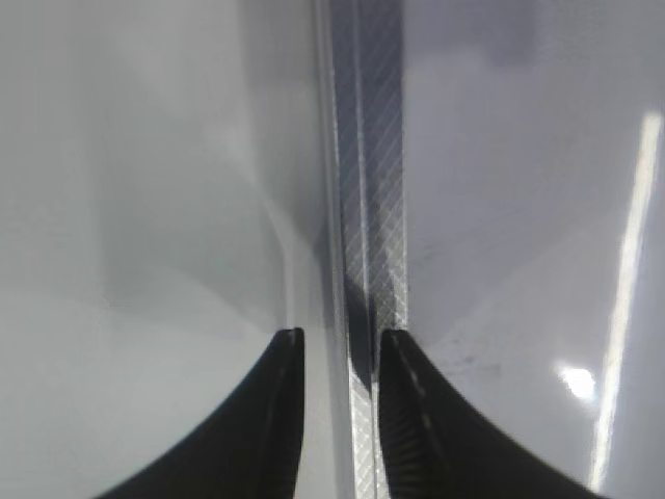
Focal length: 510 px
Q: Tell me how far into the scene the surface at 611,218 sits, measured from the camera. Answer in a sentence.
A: The distance from the camera to the surface at 611,218 comes out to 5.5 in.
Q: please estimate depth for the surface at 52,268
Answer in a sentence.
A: Along the camera's viewing axis, the surface at 52,268 is 4.5 in out.
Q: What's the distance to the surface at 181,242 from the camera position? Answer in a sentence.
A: The estimated depth of the surface at 181,242 from the camera is 4.7 in.
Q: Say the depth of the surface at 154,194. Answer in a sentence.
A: The surface at 154,194 has a depth from the camera of 4.5 in.
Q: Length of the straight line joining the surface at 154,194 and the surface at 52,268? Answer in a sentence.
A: A string stretched from the surface at 154,194 to the surface at 52,268 would measure 1.1 in.
